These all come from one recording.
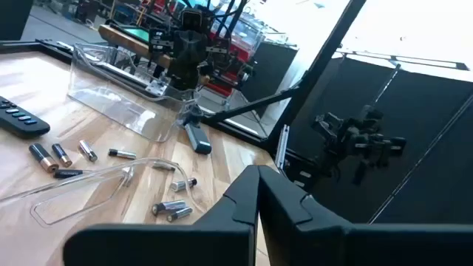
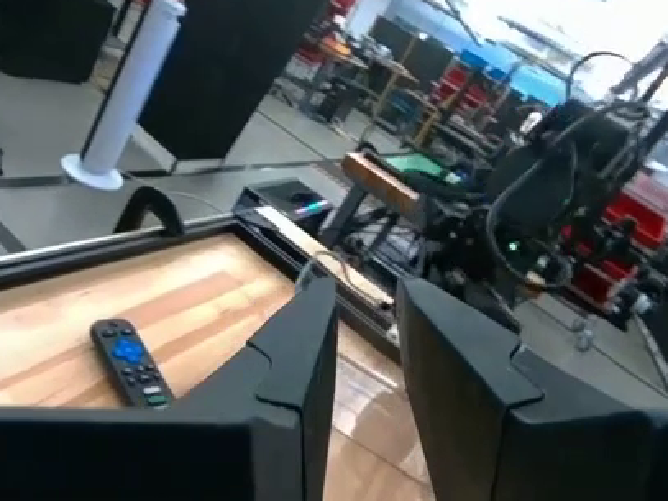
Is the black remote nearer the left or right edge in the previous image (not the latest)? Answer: left
